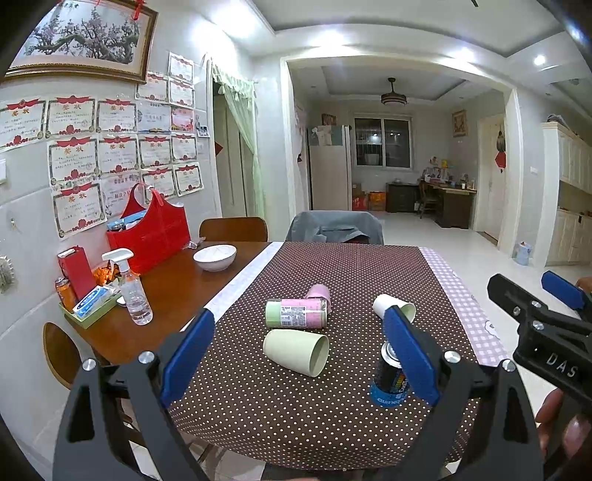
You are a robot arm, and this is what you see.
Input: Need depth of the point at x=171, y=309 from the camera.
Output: 0.564 metres
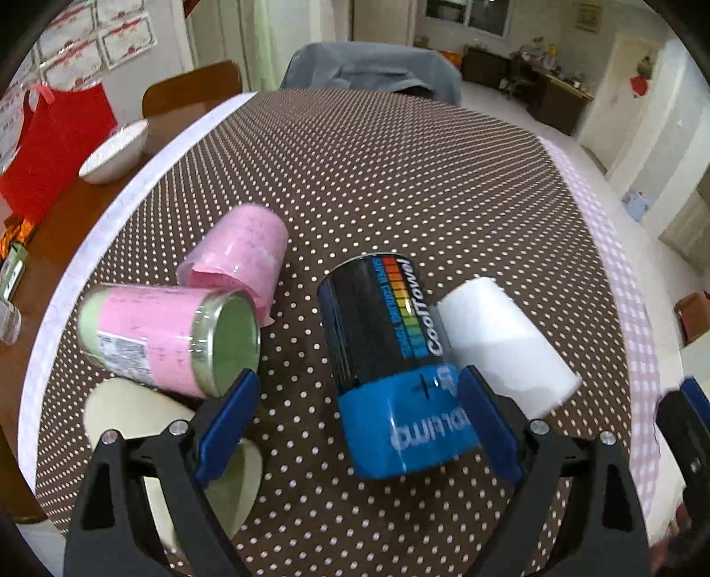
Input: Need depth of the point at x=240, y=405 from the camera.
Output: 0.090 metres
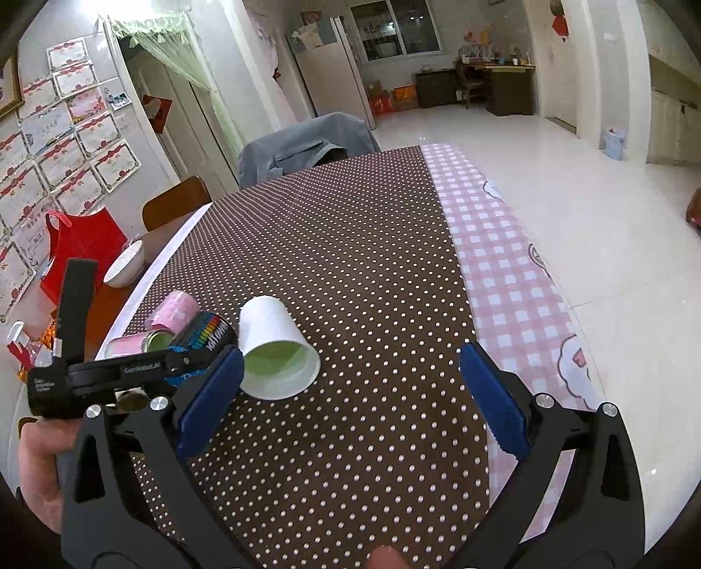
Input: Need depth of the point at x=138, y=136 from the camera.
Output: 1.019 metres
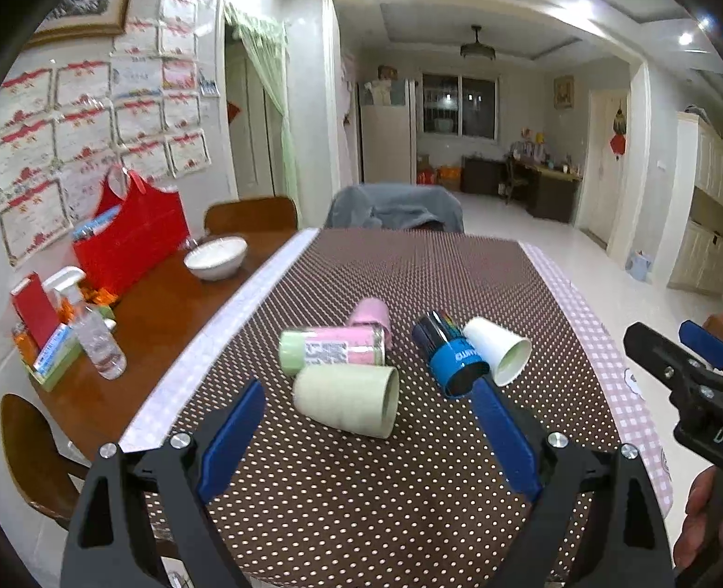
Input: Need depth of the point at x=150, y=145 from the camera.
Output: 0.799 metres
